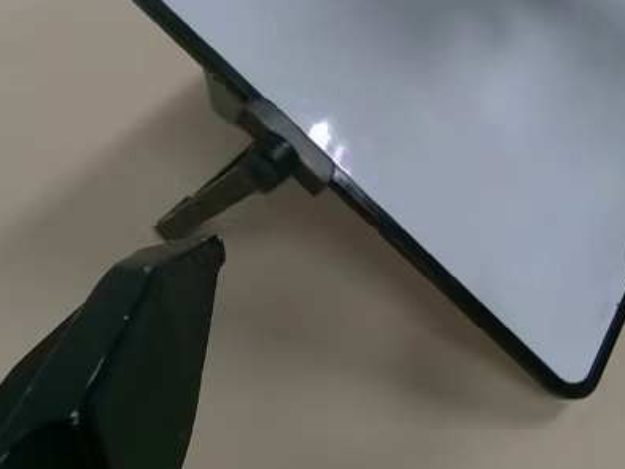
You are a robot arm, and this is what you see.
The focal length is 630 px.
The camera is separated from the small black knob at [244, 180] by 187 millimetres.
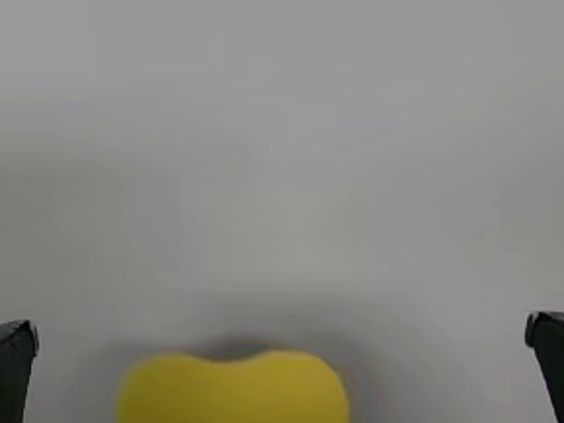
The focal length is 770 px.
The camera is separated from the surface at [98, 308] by 136 millimetres.
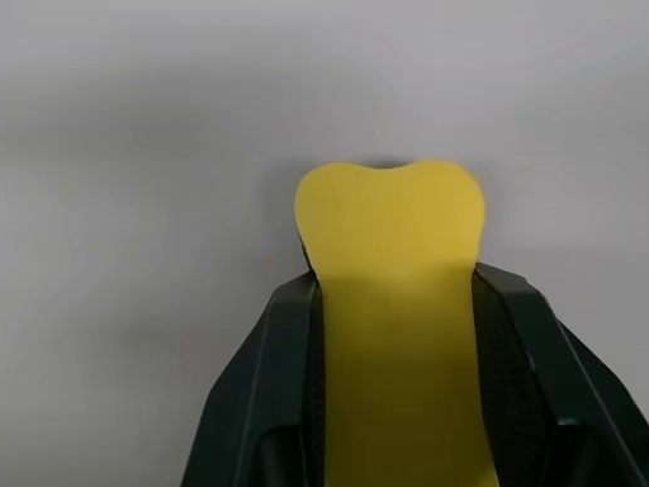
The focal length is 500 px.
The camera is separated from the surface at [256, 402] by 64 millimetres.
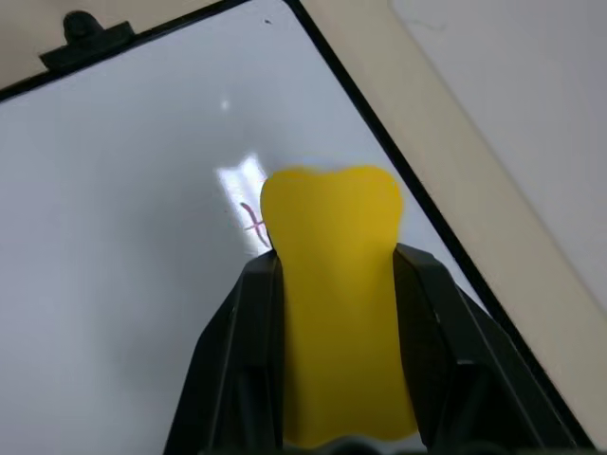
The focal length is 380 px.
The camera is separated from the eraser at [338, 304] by 88 millimetres.
